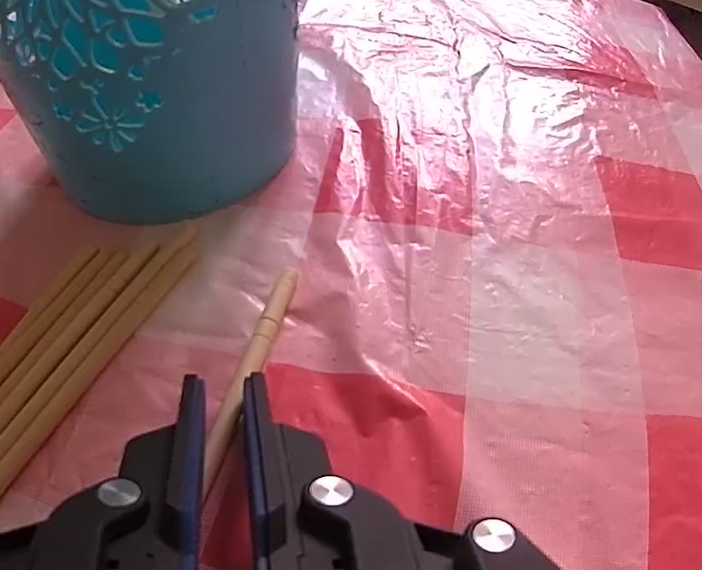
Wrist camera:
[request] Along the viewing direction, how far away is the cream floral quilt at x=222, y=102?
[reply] can't see any cream floral quilt
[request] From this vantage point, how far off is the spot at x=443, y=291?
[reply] 15.2 centimeters
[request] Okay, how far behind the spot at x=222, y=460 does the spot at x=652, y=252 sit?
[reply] 4.7 centimeters
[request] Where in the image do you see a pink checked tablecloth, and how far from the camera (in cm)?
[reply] x=523, y=209, 17.4 centimeters
